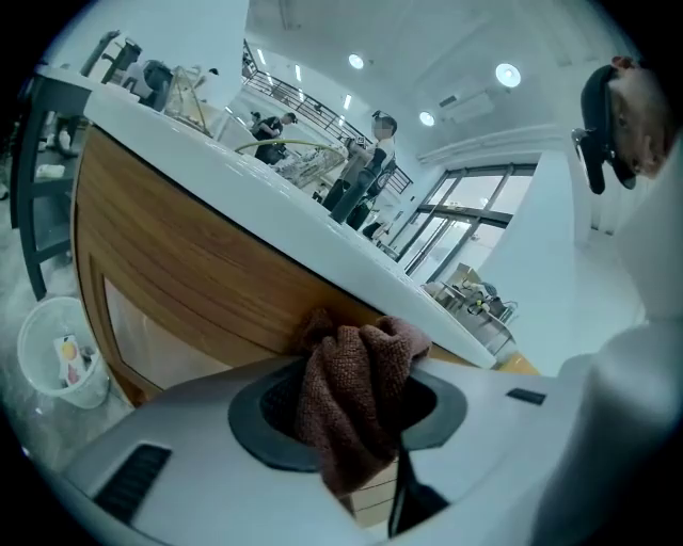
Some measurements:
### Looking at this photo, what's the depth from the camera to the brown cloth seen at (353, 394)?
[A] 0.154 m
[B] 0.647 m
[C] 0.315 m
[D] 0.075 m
[D]

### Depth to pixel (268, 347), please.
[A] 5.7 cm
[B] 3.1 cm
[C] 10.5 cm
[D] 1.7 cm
[C]

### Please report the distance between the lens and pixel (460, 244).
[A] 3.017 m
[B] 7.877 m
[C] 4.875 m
[A]

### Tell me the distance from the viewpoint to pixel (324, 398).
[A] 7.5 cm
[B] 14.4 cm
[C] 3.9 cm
[A]

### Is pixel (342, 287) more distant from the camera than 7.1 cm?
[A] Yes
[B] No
[A]

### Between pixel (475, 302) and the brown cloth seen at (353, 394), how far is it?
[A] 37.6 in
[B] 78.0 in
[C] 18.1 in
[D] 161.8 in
[B]

